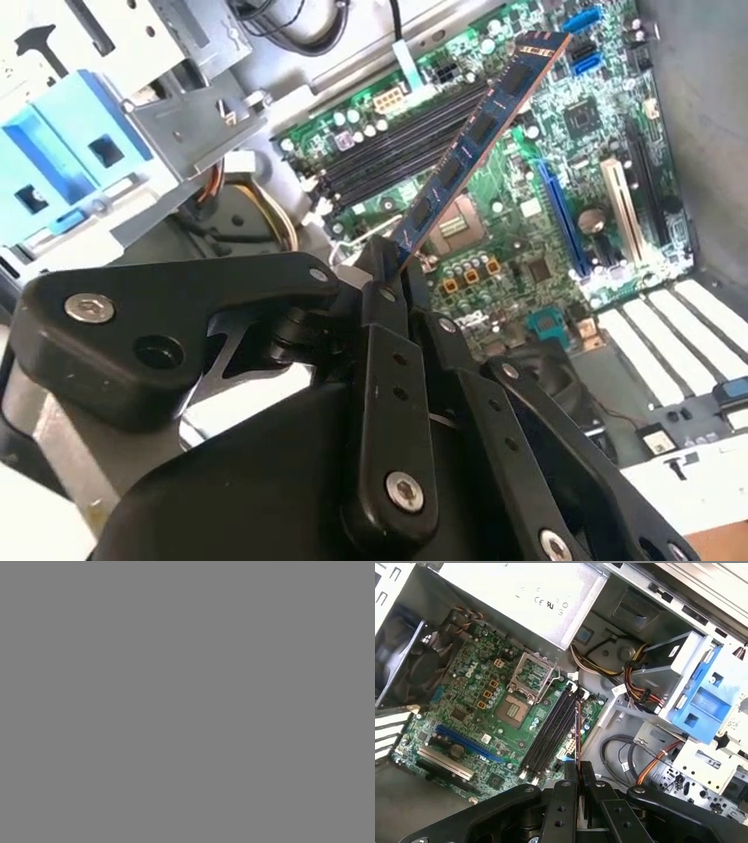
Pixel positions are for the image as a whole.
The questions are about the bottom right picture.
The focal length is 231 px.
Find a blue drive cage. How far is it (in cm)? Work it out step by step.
Location: (701, 700)
Edges: (686, 732), (734, 656)
Span in pixels = √((734 − 686)² + (732 − 656)²) = 90 px
True span ≈ 8.2 cm
Depth = focal length × true span / span in pixels = 231 × 8.2 / 90 = 21.0 cm
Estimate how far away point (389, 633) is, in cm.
19.8
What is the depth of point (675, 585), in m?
0.195
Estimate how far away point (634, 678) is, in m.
0.327
